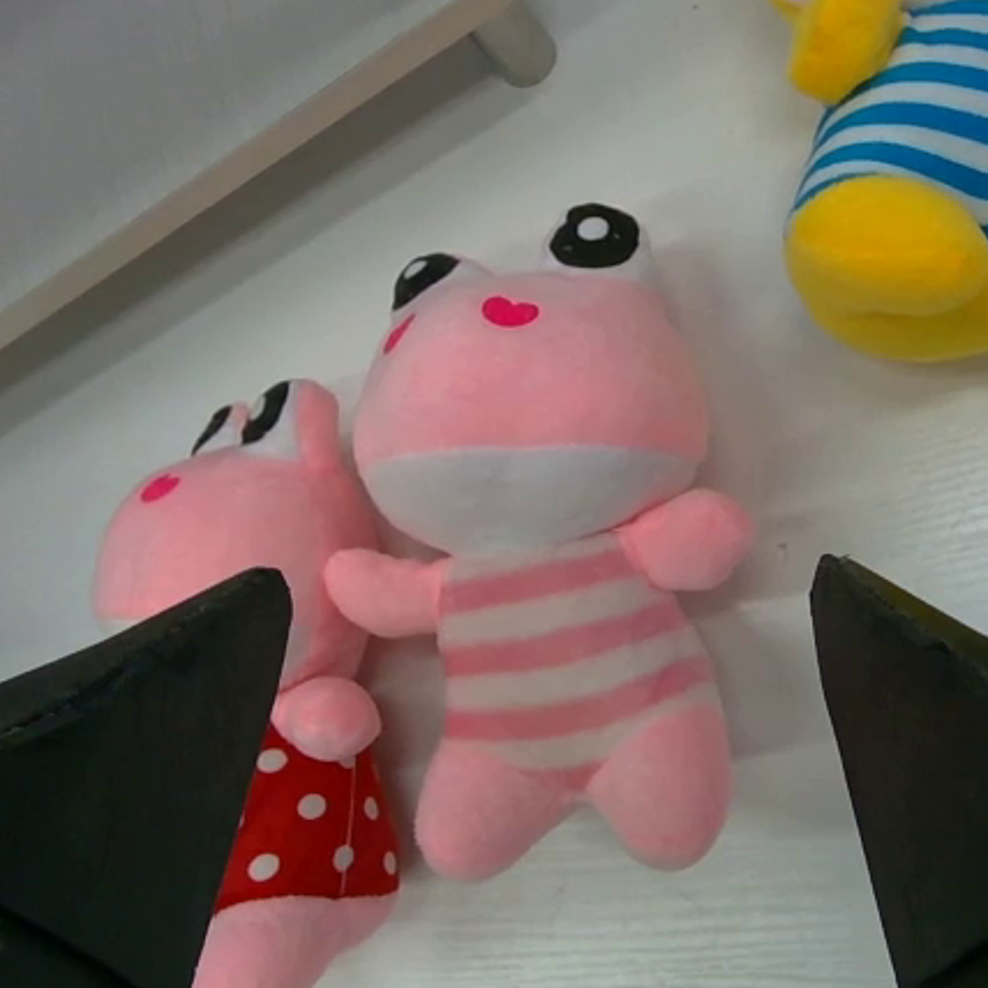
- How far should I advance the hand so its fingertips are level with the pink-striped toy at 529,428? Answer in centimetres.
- 8.1 cm
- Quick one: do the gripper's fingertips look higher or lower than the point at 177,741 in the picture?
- higher
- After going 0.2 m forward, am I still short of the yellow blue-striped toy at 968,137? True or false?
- false
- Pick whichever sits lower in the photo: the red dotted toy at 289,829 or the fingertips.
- the red dotted toy at 289,829
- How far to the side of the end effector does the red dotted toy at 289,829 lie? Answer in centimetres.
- 8.1 cm left
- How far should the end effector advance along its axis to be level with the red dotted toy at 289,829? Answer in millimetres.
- 10 mm
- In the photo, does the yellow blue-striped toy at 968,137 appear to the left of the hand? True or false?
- false
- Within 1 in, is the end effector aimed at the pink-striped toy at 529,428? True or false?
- false
